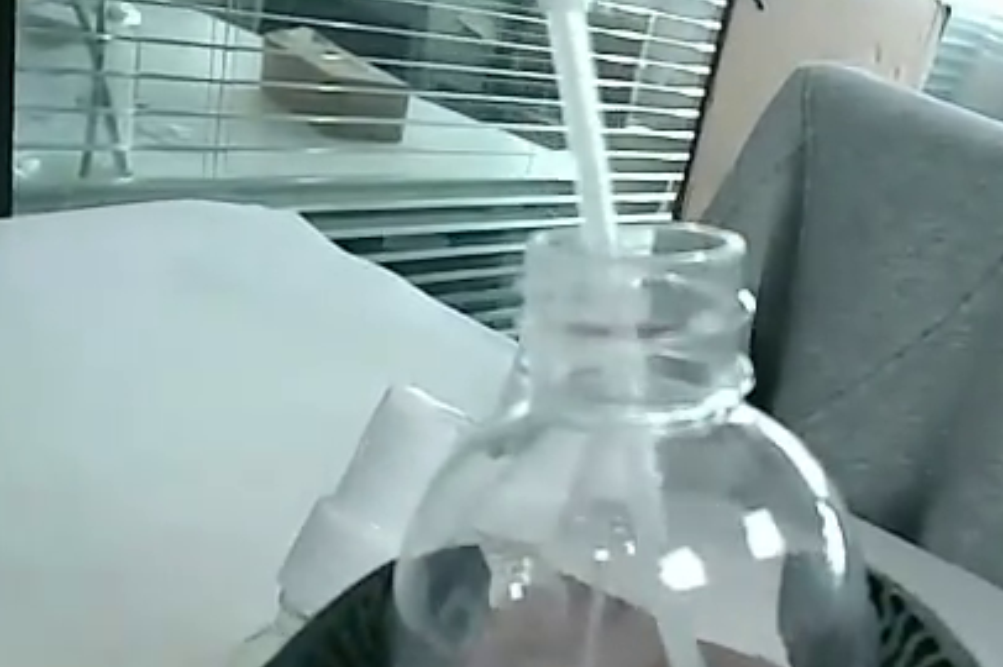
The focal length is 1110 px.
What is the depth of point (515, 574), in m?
0.11
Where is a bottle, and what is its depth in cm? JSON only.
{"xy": [633, 618], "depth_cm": 10.3}
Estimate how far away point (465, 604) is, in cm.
10.8
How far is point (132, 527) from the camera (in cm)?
38.1
